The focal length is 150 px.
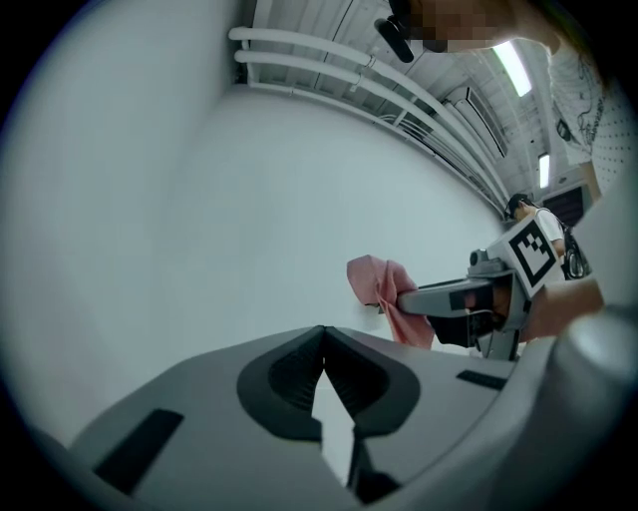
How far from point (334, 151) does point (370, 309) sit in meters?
1.094

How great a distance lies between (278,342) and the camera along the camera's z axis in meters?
0.082

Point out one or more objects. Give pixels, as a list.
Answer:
- pink cloth (384,291)

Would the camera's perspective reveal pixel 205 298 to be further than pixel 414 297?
Yes

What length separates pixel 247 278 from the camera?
63.6 cm

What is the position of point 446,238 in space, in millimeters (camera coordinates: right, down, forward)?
(1211, -163, 1205)

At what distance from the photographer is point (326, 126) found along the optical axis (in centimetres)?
102.2

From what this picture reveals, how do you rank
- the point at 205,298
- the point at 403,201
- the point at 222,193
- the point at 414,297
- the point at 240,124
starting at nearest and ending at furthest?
the point at 414,297
the point at 205,298
the point at 222,193
the point at 240,124
the point at 403,201

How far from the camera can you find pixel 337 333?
0.311 feet

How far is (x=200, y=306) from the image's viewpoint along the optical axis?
21.34 inches

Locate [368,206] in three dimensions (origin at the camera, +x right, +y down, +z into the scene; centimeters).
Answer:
(31.5, -32.3, 94.5)

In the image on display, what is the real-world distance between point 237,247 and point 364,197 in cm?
82.1

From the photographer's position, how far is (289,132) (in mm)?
887

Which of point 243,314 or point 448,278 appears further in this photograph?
point 448,278

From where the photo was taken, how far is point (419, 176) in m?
1.278

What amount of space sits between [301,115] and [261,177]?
775 mm

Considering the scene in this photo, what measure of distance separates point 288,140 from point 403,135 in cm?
124.9

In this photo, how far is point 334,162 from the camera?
3.087 feet
